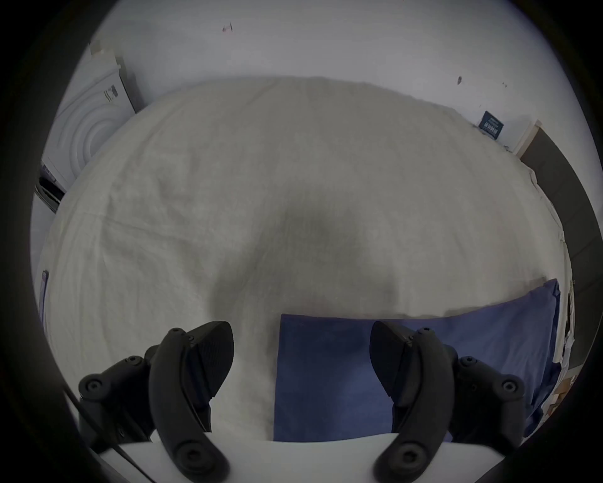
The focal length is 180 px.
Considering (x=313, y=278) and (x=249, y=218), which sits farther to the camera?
(x=249, y=218)

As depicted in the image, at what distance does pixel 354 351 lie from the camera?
113mm

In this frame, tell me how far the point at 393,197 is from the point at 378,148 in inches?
3.83

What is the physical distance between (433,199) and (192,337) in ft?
0.876

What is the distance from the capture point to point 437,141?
0.857 ft

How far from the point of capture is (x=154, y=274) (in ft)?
0.440

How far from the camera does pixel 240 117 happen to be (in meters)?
0.263

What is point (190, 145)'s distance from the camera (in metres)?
0.225

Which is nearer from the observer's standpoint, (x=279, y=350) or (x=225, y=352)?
(x=225, y=352)

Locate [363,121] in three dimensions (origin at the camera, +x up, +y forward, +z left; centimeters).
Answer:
(21.8, 26.3, -11.1)

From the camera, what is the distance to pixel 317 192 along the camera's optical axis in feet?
0.581

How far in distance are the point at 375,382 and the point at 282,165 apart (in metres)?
0.232

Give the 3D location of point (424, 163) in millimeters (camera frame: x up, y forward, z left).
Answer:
(120, 215, -189)

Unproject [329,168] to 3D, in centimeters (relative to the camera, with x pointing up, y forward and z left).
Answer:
(8.5, 19.4, -3.2)

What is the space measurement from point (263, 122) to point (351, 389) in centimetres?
35.6

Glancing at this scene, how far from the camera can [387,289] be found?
134mm

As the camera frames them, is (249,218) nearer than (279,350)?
No

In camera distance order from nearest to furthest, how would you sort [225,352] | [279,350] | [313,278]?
[225,352], [279,350], [313,278]

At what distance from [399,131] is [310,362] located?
0.373m

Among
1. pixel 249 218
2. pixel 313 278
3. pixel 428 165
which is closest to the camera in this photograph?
pixel 313 278

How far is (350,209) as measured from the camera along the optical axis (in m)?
0.168

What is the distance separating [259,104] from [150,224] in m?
0.314

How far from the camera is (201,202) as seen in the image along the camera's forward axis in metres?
0.171
